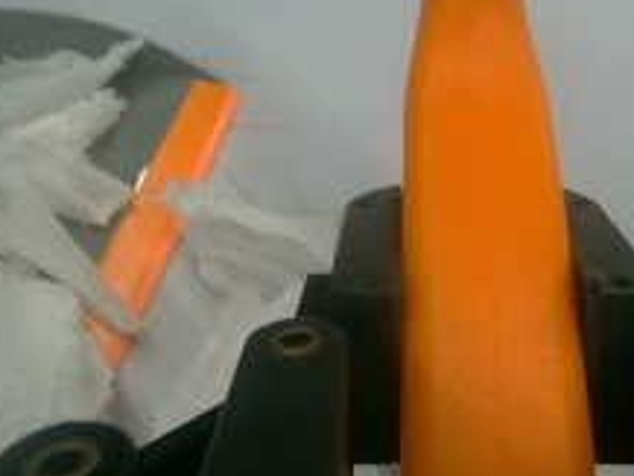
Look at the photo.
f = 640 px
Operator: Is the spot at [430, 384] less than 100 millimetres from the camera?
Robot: Yes.
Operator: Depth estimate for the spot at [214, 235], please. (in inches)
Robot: 7.9 inches.
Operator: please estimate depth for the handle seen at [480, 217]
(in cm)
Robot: 8.6 centimetres.
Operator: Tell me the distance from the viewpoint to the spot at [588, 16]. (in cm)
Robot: 21.4 centimetres.
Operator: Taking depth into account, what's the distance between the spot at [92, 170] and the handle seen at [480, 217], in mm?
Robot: 165 millimetres.
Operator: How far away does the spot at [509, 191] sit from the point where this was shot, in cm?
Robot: 8.7 centimetres.
